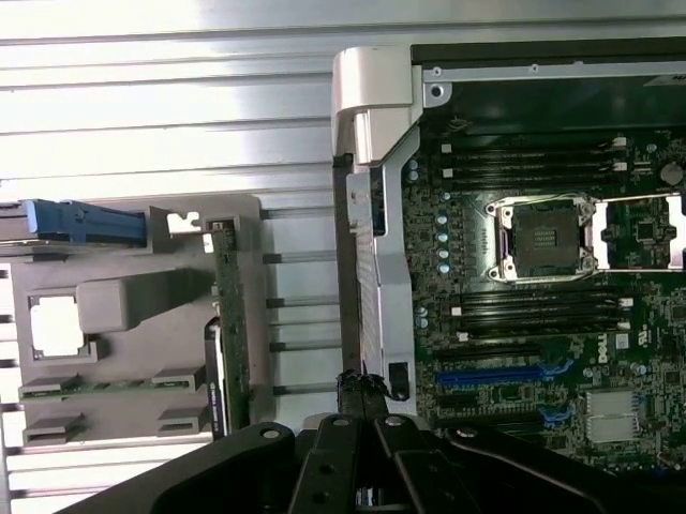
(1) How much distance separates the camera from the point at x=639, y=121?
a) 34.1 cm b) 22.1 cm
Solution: a
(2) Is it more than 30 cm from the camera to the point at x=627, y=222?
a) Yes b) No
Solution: a
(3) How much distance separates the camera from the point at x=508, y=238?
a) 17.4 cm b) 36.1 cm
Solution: b
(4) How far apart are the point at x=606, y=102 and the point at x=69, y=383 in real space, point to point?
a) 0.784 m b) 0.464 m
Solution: b
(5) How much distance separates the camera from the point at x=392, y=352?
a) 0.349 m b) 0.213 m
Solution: b
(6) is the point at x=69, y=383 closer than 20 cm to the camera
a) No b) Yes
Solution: a
